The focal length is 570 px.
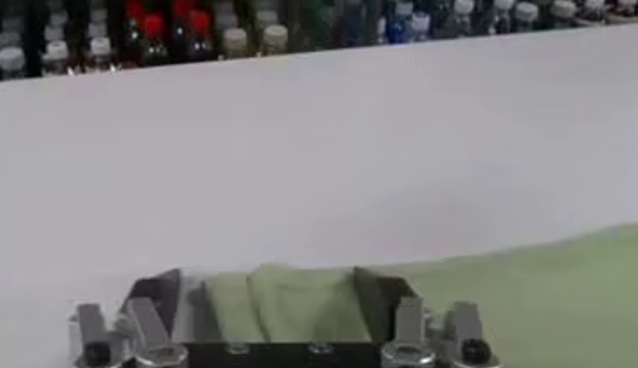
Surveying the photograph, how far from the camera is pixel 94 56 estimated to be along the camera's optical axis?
0.86 m

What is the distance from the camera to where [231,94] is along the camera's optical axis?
1.154 feet

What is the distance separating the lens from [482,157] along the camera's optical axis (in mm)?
324

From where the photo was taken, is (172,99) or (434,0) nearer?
(172,99)

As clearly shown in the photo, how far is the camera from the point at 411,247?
26.5 centimetres

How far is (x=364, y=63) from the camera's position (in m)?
0.40

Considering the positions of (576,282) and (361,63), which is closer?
(576,282)

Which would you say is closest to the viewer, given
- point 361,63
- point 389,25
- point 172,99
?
point 172,99

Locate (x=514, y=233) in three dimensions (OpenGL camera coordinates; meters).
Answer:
(0.089, -0.022, -0.281)

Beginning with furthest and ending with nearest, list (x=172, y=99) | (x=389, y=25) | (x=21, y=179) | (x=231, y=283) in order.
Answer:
1. (x=389, y=25)
2. (x=172, y=99)
3. (x=21, y=179)
4. (x=231, y=283)

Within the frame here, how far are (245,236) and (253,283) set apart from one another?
0.03m

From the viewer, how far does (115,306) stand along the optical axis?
220mm

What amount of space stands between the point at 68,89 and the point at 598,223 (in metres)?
0.30

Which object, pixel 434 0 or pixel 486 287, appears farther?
pixel 434 0

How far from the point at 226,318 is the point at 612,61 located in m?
0.34

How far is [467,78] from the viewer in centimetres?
39.0

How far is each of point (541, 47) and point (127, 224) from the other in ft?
1.08

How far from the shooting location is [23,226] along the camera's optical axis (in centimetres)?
24.5

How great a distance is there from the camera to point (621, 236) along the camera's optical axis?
288mm

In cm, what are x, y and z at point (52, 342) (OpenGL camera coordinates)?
(-9.9, -5.9, -20.4)

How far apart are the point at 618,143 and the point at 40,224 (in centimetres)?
31.5

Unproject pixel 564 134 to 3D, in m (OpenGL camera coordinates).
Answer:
(0.139, 0.029, -0.349)

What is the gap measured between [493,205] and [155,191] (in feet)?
0.55
